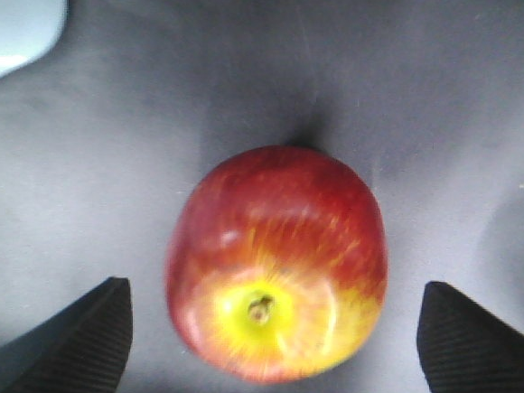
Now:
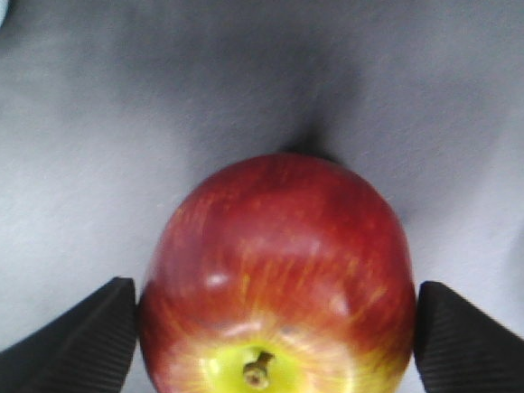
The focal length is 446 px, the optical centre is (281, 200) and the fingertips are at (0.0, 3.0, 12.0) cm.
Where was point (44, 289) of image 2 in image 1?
[74, 266]
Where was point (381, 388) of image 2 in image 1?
[357, 322]
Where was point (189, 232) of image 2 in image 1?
[207, 199]
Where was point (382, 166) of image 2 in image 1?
[369, 161]
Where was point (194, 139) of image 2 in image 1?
[211, 136]
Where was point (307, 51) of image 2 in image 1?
[307, 65]
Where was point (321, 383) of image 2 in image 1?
[309, 315]
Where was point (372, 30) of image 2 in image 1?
[361, 48]
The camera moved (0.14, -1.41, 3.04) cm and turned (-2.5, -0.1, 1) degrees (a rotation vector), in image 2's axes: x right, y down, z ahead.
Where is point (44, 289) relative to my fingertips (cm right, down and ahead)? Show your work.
Match in image 1: (74, 266)
Lens distortion: small
With the camera's turn undone = (74, 266) rotated by (2.5, 0.1, -1) degrees = (77, 250)
Parallax in y = 250 − 289 = -39 px
Pixels from centre = 250 − 200 = 50 px
Depth = (focal length × move down − pixels from centre × move ahead) ÷ parallax = (446 × (-1.41) − 50 × 3.04) ÷ (-39) = (-628.86 − 152) ÷ (-39) = -780.86 ÷ (-39) = 20.0 cm
Right of the camera = (x − centre x) × depth ÷ focal length = (44 − 281) × 20.0 ÷ 446 = -10.6 cm
Down from the camera = (y − centre y) × depth ÷ focal length = (289 − 200) × 20.0 ÷ 446 = 4.0 cm
Offset = (right, down, depth) − fingertips = (-10.6, 4.0, 20.0) − (0.0, 3.0, 12.0) = (-10.6, 1.0, 8.0) cm
Would the fingertips close on that exact spot? no
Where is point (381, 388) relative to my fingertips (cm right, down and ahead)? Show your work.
Match in image 1: (357, 322)
Lens distortion: small
With the camera's turn undone = (357, 322) rotated by (2.5, 0.1, -1) degrees = (359, 300)
Parallax in y = 300 − 388 = -88 px
Pixels from centre = 300 − 200 = 100 px
Depth = (focal length × move down − pixels from centre × move ahead) ÷ parallax = (446 × (-1.41) − 100 × 3.04) ÷ (-88) = (-628.86 − 304) ÷ (-88) = -932.86 ÷ (-88) = 10.6 cm
Right of the camera = (x − centre x) × depth ÷ focal length = (381 − 281) × 10.6 ÷ 446 = 2.4 cm
Down from the camera = (y − centre y) × depth ÷ focal length = (388 − 200) × 10.6 ÷ 446 = 4.5 cm
Offset = (right, down, depth) − fingertips = (2.4, 4.5, 10.6) − (0.0, 3.0, 12.0) = (2.4, 1.5, -1.4) cm
Would the fingertips close on that exact spot? maybe
